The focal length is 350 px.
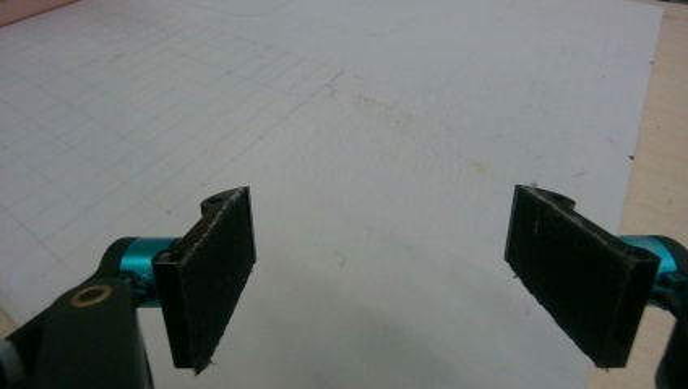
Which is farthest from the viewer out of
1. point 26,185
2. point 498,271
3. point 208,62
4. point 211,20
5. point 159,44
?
point 211,20

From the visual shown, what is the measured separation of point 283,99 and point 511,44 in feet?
0.65

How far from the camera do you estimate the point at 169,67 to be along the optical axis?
28.9 cm

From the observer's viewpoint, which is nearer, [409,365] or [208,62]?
[409,365]

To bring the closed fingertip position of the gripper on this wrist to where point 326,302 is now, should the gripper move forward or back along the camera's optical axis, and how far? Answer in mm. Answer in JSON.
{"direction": "forward", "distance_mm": 38}

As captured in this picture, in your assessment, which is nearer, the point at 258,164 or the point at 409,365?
the point at 409,365

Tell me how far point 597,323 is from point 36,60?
16.53 inches

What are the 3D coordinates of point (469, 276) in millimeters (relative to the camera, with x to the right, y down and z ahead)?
(56, 37, 156)

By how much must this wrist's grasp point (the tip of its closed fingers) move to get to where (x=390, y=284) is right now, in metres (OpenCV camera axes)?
(0.012, 0.033, 0.043)

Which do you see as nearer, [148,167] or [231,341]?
[231,341]

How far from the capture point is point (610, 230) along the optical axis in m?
0.17

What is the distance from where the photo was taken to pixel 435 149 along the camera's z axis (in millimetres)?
211

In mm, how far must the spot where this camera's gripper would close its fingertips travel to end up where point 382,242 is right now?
60

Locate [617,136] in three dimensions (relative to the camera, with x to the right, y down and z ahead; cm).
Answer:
(16.8, -3.5, 21.5)

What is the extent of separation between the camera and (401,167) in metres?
0.20

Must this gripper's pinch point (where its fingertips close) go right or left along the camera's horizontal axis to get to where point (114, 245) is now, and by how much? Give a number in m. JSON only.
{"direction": "left", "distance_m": 0.060}

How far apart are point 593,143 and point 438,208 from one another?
11.3 centimetres

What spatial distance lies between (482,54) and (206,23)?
260mm

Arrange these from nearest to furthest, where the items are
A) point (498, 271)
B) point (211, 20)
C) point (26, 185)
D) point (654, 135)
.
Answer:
point (498, 271) → point (26, 185) → point (654, 135) → point (211, 20)

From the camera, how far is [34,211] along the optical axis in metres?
0.19

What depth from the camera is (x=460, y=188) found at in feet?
0.62

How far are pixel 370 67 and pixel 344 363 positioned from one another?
0.22m

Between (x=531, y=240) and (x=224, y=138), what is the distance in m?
0.19

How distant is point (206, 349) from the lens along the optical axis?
0.238 ft

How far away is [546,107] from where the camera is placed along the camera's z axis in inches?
9.29

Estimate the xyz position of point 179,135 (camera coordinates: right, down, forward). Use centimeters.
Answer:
(-10.7, -3.8, 22.9)

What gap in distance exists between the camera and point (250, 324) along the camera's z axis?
0.14 metres
